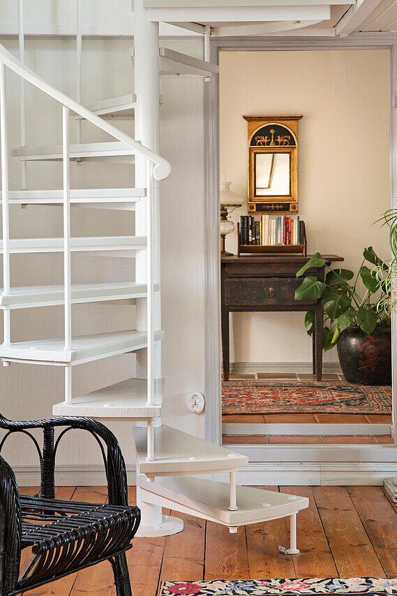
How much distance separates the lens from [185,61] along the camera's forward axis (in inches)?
141

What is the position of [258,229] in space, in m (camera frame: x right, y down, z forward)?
(0.54, -0.61, 6.63)

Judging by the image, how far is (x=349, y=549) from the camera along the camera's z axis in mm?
3234

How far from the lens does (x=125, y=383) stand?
336 cm

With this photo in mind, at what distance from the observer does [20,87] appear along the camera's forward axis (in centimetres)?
399

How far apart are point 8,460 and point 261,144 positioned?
12.3ft

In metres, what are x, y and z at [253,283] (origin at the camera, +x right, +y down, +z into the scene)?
(0.45, -0.12, 6.08)

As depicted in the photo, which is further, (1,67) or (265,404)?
(265,404)

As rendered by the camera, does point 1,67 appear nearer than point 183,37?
Yes

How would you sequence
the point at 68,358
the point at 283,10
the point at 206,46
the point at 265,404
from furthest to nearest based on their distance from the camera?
the point at 265,404
the point at 206,46
the point at 283,10
the point at 68,358

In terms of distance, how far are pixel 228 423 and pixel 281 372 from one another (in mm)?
1936

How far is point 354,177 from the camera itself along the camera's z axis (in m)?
6.66

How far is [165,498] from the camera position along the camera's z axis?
3366mm

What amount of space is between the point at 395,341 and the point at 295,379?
235cm

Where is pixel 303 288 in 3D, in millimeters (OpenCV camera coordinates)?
(842, -79, 5971)

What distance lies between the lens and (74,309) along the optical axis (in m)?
4.13

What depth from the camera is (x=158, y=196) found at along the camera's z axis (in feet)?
12.0

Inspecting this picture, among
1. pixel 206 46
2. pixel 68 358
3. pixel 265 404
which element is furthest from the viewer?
pixel 265 404

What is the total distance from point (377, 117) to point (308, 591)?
4.75 m

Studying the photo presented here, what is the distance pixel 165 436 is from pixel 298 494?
1055 mm

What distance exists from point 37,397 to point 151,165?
71.4 inches

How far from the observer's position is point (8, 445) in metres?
4.17

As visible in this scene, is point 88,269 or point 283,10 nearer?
point 283,10
